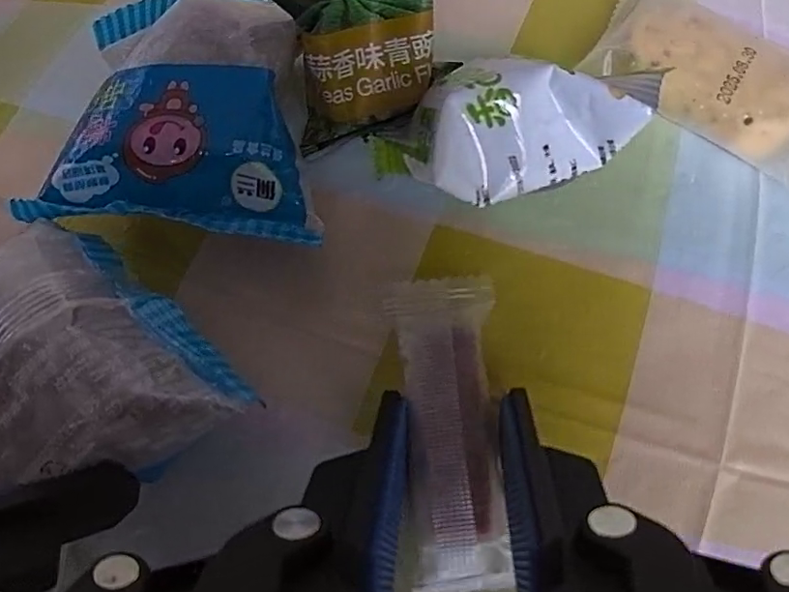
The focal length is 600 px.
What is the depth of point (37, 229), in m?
0.107
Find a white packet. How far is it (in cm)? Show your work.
Pixel: (505, 128)
Endpoints: (505, 199), (549, 64)
Size in the image = √((549 − 505)² + (199 − 64)²) = 142 px
True size ≈ 3.0 cm
Depth = focal length × true size ÷ size in the image = 600 × 3.0 ÷ 142 = 12.7 cm
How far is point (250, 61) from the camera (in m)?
0.129
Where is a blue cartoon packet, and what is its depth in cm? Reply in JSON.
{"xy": [193, 133], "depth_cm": 12.2}
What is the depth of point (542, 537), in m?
0.077
